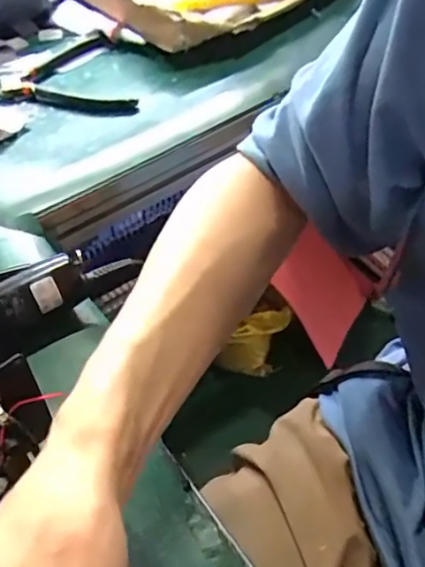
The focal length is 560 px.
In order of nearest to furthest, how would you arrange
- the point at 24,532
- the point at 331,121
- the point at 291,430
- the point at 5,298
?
the point at 24,532, the point at 331,121, the point at 5,298, the point at 291,430

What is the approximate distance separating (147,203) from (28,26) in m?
0.258

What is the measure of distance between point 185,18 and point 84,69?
0.353ft

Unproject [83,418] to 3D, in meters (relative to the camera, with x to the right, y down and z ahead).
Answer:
(-0.051, 0.053, 0.213)

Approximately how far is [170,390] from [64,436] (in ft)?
0.204

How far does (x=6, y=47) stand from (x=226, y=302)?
1.428 feet

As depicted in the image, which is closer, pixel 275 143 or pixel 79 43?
pixel 275 143

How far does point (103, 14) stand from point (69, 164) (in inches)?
8.05

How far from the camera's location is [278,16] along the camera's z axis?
0.591 metres

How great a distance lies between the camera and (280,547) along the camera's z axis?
1.289ft

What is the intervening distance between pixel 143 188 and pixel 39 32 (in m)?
0.239

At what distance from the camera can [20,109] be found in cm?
52.6

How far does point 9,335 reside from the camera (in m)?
0.358

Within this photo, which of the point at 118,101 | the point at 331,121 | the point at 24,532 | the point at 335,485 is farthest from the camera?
the point at 118,101

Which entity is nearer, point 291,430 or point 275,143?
point 275,143

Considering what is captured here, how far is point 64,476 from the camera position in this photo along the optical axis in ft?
0.640

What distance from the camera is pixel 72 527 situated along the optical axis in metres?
0.183

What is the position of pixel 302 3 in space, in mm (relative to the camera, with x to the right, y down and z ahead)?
(85, -273, 603)

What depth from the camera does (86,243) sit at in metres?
0.519

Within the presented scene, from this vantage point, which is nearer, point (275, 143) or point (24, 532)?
point (24, 532)

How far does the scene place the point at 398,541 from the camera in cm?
38.9

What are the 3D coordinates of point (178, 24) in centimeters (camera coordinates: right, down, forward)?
(-3.4, -23.3, 53.6)

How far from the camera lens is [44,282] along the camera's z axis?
0.363 metres
